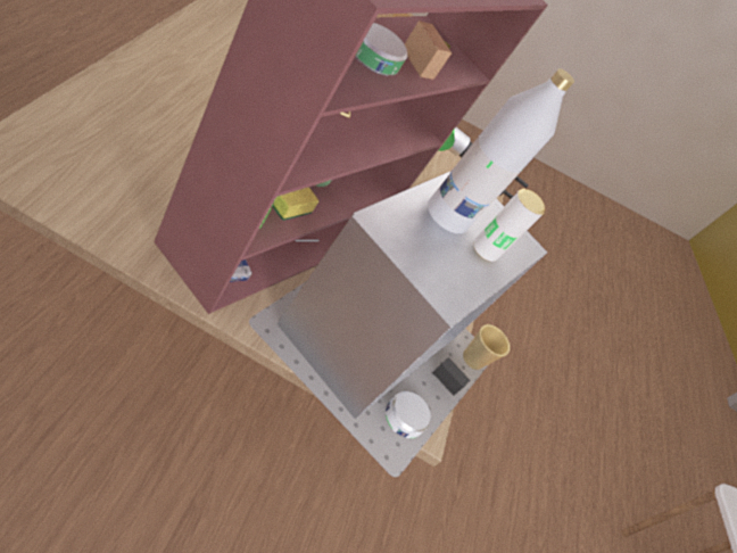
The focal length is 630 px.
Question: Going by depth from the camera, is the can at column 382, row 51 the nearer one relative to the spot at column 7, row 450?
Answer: Yes.

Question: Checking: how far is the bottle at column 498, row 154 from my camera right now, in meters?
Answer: Around 0.98 meters.

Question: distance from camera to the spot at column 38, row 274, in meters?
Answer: Around 1.89 meters.

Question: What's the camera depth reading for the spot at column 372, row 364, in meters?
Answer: Around 1.08 meters.

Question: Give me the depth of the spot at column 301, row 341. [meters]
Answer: Around 1.18 meters.

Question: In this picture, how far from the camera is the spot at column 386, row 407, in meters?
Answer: Around 1.21 meters.

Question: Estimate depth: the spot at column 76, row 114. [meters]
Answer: Around 1.28 meters.

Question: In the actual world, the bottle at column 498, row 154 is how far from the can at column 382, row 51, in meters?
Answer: Around 0.23 meters.

